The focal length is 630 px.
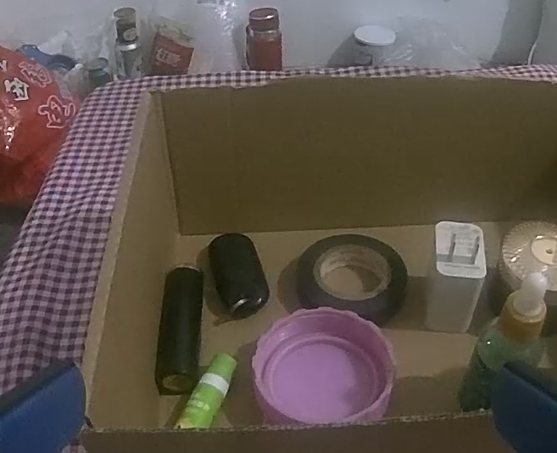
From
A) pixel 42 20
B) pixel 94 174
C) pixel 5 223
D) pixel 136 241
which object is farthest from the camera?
pixel 42 20

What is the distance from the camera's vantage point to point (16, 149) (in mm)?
994

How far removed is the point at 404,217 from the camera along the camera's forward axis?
439mm

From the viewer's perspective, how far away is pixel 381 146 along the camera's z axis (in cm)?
40.6

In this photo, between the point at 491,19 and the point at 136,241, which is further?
the point at 491,19

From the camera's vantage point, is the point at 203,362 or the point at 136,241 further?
the point at 203,362

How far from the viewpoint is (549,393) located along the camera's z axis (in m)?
0.105

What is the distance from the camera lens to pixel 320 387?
0.333 metres

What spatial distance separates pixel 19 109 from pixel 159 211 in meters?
0.762

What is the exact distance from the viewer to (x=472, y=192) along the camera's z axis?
16.97 inches

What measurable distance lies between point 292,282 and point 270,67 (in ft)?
3.792

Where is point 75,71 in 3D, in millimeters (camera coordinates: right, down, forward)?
(-446, -338, 1318)

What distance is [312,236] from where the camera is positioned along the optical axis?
43.6 centimetres

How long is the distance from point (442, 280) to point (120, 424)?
0.636 feet

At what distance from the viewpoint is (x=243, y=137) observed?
1.296 feet

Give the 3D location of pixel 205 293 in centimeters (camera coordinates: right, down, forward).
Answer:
(-4.6, 4.2, 39.6)

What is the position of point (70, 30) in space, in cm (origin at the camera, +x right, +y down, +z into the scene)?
(-50.7, -47.4, 143.9)

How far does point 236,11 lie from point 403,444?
4.552ft

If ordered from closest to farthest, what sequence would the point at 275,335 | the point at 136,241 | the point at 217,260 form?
the point at 136,241, the point at 275,335, the point at 217,260

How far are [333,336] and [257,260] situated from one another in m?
0.079

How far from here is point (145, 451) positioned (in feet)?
0.700

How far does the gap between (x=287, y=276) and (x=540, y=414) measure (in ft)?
0.999

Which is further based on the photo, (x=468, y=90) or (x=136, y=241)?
(x=468, y=90)
